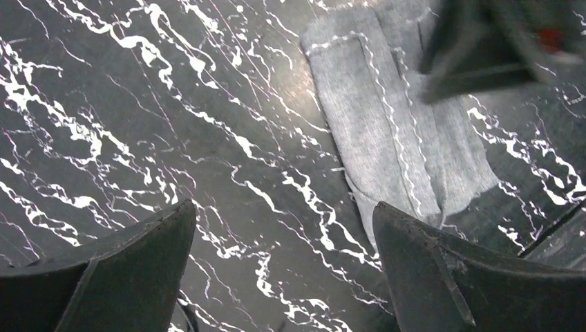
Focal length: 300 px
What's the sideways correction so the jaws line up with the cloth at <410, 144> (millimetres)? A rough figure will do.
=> 141 to the right
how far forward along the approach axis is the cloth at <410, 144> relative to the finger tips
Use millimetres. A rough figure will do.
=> 154
